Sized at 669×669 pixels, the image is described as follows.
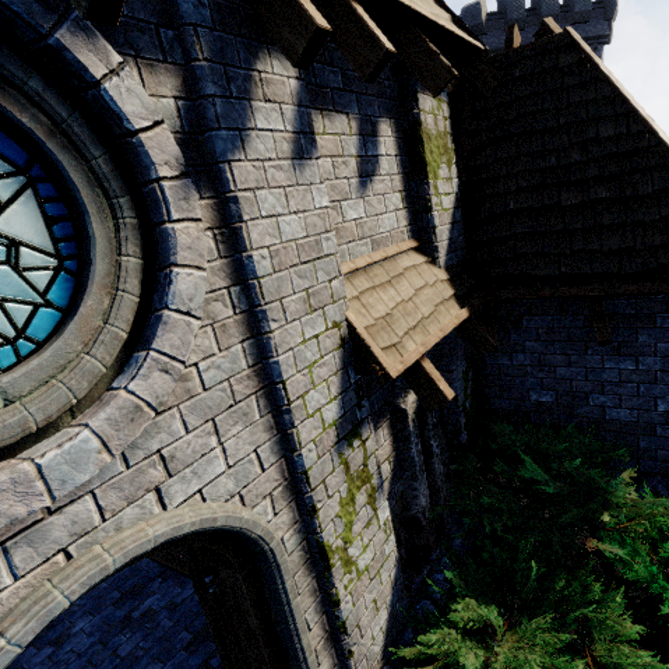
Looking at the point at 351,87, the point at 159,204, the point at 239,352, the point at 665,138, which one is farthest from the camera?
the point at 665,138

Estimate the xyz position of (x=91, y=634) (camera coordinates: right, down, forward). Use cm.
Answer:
(-288, 360, 565)

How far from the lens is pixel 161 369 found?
8.44ft

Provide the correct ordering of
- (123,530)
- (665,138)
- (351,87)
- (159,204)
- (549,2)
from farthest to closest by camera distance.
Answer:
(549,2) > (665,138) > (351,87) > (159,204) > (123,530)

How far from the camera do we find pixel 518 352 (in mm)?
6225

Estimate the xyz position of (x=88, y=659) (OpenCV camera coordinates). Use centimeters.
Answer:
(-274, 367, 531)

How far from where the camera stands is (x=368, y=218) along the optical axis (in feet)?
14.6

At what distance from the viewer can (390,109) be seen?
481 centimetres

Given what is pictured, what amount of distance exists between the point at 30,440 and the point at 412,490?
3.87 m

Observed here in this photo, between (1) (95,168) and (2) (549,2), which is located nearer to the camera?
(1) (95,168)

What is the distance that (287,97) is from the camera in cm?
325

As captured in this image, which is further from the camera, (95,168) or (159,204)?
(159,204)

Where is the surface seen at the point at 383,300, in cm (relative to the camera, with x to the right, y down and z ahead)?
(49, -32, 429)

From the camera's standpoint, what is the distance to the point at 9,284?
7.49 ft

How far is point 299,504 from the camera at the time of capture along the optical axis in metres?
3.53

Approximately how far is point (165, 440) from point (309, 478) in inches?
48.1

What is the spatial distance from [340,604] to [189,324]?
2.70 metres

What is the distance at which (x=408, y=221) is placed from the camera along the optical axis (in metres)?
5.14

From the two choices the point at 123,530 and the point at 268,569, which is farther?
the point at 268,569

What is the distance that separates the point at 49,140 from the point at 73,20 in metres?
0.56

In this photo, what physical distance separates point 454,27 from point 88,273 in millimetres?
5061

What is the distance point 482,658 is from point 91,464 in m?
3.54

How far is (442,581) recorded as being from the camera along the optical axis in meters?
5.06
